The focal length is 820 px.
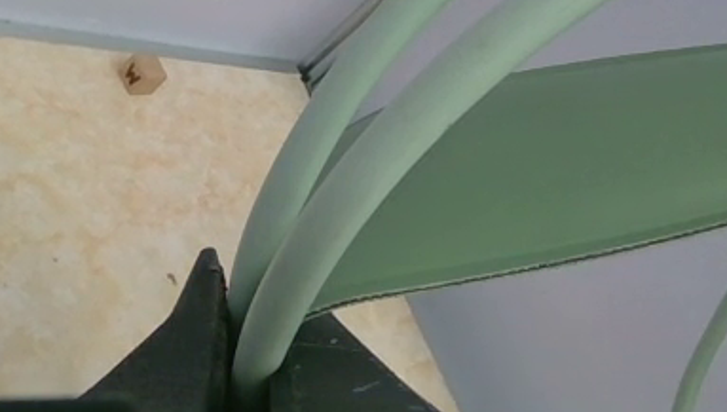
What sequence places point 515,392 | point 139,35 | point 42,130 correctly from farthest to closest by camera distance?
point 515,392, point 139,35, point 42,130

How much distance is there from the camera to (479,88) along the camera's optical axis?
9.0 cm

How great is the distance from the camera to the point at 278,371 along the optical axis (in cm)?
9.7

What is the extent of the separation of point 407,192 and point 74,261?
58.4cm

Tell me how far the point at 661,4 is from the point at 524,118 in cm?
77.6

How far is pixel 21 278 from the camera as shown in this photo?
0.601 m

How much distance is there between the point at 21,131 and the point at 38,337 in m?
0.187

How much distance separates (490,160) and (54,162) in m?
0.631

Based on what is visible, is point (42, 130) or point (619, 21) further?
point (619, 21)

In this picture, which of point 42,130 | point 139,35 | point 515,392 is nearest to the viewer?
point 42,130

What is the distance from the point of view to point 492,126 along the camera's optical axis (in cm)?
11.9

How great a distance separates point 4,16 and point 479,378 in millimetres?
634

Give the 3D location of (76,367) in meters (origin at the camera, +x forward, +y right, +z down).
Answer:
(0.598, -0.215, 0.121)

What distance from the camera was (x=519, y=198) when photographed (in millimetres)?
112

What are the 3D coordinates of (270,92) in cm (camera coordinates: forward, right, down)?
(96.5, -11.2, -13.6)

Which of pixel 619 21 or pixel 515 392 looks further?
pixel 515 392

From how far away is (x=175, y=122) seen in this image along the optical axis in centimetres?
81.8

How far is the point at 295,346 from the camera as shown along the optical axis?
10.4 centimetres

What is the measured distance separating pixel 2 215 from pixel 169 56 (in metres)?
0.314

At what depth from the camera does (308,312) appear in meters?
0.106

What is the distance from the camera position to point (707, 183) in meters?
0.110

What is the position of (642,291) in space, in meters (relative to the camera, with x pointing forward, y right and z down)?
(0.845, 0.268, 0.082)
